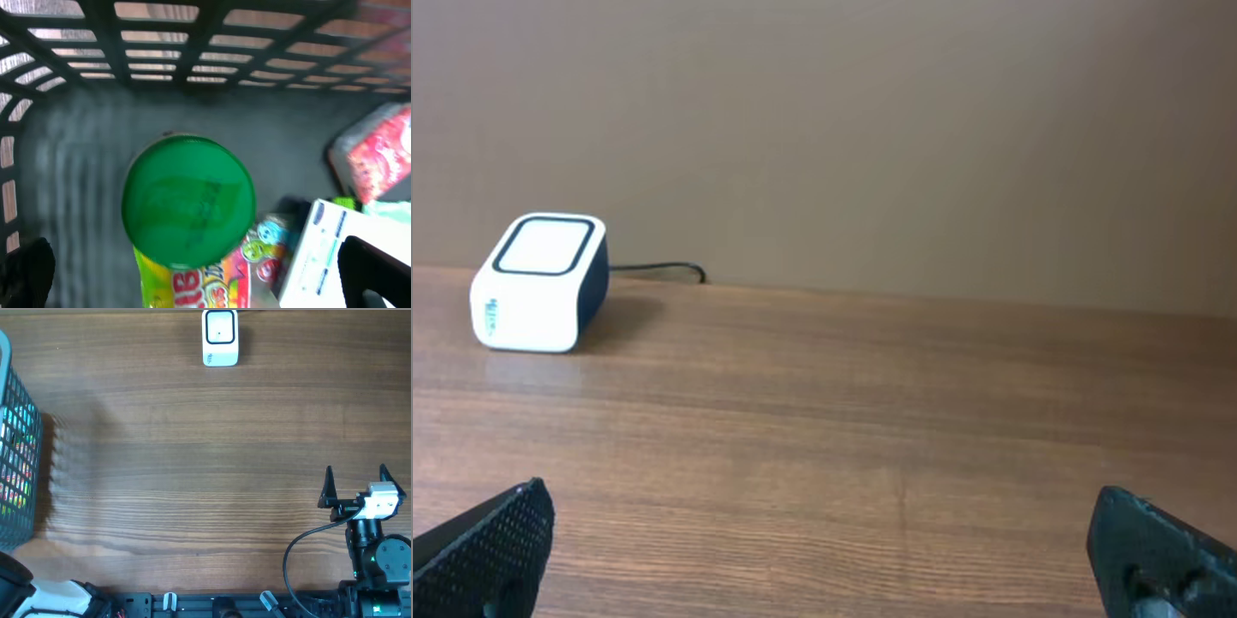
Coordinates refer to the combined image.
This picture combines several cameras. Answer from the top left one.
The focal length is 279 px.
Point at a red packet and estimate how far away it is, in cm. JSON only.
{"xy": [382, 149], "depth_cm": 21.5}
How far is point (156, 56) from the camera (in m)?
0.138
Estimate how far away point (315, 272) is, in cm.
19.1
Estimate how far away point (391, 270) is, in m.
0.072
